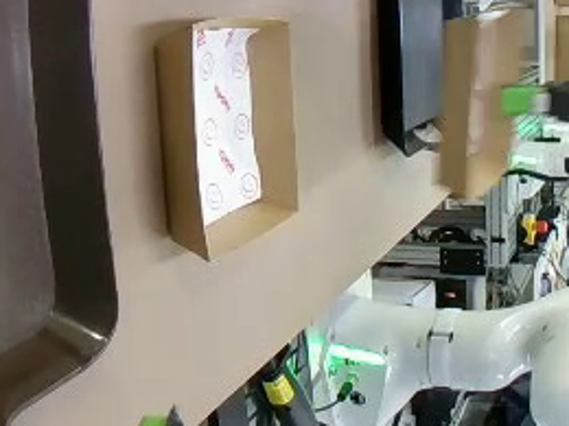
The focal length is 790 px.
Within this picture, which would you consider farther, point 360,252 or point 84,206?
point 360,252

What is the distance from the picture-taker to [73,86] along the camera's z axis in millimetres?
374

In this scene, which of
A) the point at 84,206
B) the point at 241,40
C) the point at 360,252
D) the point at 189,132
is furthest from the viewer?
the point at 360,252

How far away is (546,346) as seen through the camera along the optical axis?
97.5cm

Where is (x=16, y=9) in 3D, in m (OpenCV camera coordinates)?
(-0.130, -0.093, 0.355)

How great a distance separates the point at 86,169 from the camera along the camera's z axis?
0.384 metres

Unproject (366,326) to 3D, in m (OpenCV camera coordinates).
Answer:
(0.112, 0.159, 1.095)

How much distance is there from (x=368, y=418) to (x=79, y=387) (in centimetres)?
76.2

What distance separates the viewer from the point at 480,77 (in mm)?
563

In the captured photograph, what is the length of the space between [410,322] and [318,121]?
0.478 m

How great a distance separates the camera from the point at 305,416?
95.6cm

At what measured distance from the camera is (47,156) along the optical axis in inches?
14.97

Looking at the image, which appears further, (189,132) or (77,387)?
(189,132)

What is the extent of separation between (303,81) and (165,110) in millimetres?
201

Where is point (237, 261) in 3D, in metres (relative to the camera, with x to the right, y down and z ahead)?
(-0.034, 0.035, 0.570)

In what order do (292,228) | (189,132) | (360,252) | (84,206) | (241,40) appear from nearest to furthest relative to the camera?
1. (84,206)
2. (189,132)
3. (241,40)
4. (292,228)
5. (360,252)

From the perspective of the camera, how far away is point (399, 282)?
2601 mm

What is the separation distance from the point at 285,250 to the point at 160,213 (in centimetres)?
17.8

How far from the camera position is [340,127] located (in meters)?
0.733

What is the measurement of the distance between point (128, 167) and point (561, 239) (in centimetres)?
267.1

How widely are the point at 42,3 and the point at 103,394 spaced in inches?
8.38

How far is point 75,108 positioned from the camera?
377 millimetres

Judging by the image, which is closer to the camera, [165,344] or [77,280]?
[77,280]
